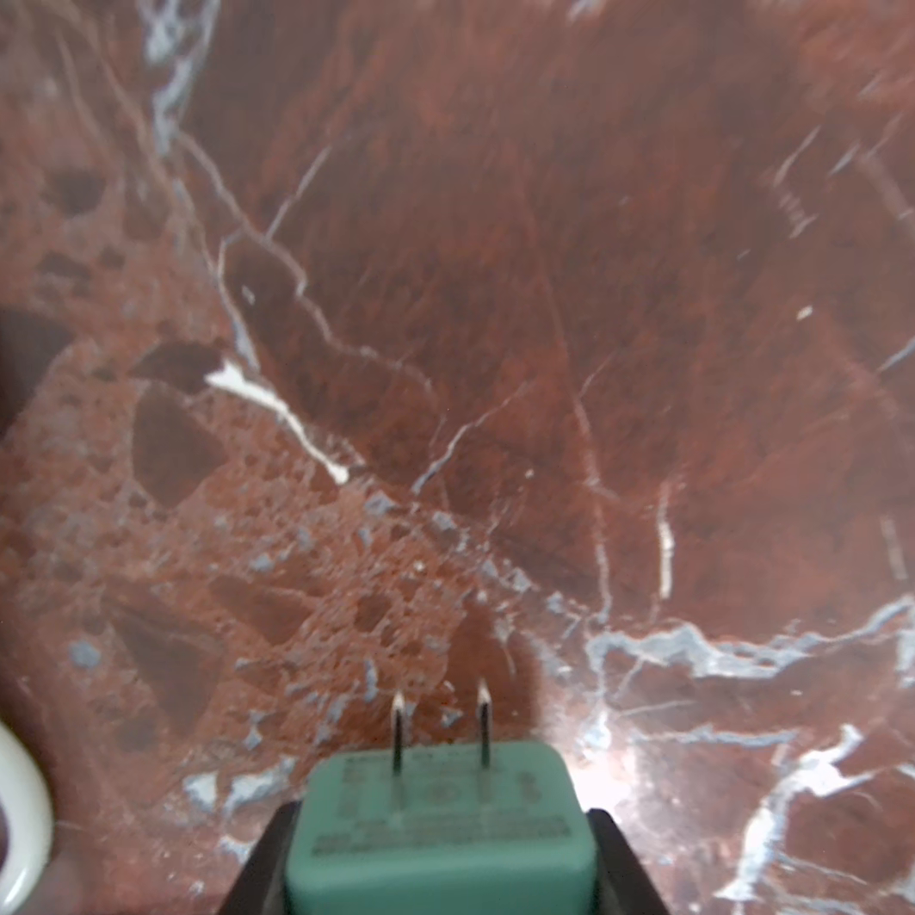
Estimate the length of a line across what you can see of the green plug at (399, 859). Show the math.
Real size ≈ 3.9 cm
Opposite edges: (287, 859), (595, 859)
Size in the image = 595 - 287 = 308 px
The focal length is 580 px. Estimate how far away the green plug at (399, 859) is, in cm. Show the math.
Distance = focal length * real size / size in the image = 580 * 3.9 / 308 = 7.3 cm
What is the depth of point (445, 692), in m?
0.11
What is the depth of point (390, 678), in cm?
10.6
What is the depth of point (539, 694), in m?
0.11
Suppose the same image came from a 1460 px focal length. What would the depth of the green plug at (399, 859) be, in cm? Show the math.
Distance = focal length * real size / size in the image = 1460 * 3.9 / 308 = 18.5 cm
